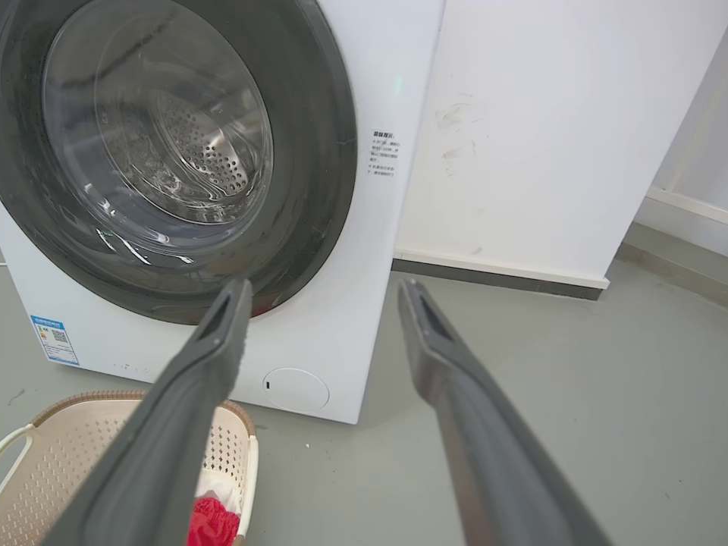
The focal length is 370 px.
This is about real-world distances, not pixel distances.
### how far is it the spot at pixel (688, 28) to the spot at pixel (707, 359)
0.78 metres

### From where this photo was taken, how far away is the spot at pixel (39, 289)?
0.55 metres

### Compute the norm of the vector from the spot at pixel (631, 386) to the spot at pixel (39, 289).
1.20 metres

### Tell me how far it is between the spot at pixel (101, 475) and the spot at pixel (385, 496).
0.63 metres

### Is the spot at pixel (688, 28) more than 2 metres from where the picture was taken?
No

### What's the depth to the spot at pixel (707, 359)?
1.03 metres

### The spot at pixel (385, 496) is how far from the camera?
0.60 metres

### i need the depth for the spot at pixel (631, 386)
0.90 metres

